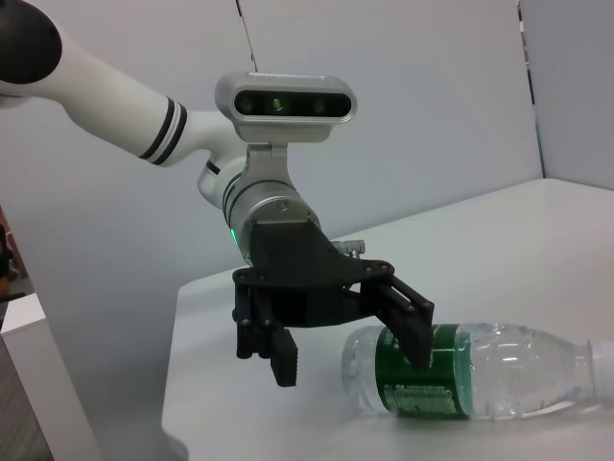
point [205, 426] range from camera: 462 mm
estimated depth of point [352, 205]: 894 mm
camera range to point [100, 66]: 467 mm
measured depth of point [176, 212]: 850 mm
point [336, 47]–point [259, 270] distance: 591 mm
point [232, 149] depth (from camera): 530 mm
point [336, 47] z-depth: 832 mm
